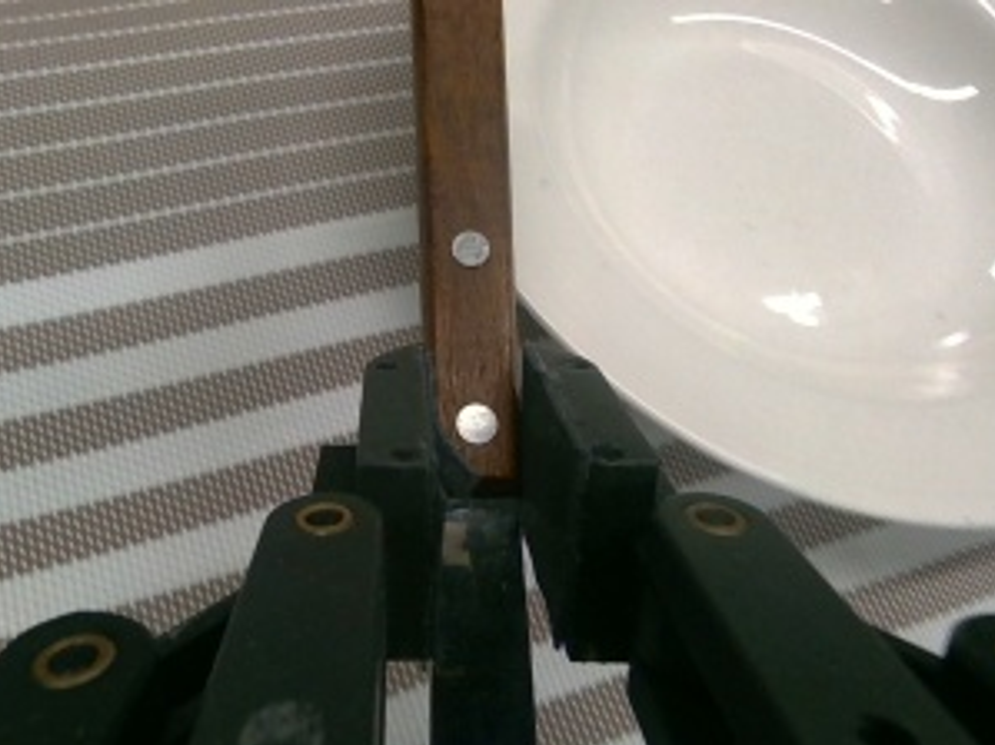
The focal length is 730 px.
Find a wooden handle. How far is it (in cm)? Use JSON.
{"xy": [484, 317], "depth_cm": 10.3}
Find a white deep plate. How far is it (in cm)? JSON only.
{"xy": [806, 167], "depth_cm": 20.6}
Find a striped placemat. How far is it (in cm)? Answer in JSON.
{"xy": [171, 138], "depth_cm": 19.1}
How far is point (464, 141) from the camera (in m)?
0.105
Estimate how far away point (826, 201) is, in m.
0.202
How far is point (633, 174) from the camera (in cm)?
19.7
